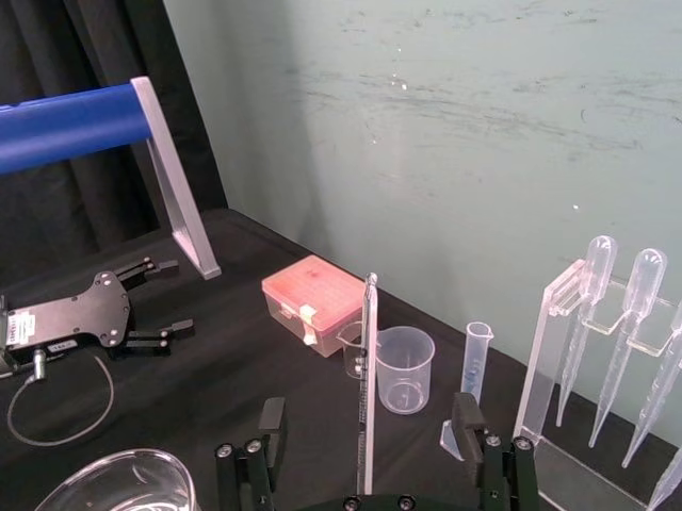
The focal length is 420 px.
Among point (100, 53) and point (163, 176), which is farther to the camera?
point (100, 53)

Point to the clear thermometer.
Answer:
[368, 384]

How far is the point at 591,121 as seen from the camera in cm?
52.9

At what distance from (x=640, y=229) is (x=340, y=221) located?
2.160ft

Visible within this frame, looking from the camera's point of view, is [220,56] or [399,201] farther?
[220,56]

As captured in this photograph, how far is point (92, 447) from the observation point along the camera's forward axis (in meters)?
0.399

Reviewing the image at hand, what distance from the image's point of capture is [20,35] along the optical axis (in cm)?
87.5

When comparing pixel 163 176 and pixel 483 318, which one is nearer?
pixel 163 176

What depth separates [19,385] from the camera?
1.577 ft

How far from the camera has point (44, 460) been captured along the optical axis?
1.287 feet

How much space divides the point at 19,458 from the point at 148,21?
0.748m

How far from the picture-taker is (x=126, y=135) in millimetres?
534

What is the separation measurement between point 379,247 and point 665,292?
22.17 inches

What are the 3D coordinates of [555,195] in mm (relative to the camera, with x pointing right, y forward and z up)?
(306, 606, 97)

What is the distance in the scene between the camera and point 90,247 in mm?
1096

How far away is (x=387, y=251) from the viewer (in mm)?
971

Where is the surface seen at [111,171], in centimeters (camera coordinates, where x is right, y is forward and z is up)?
(-56.4, 100.4, 21.8)

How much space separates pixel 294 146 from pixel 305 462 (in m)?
0.852
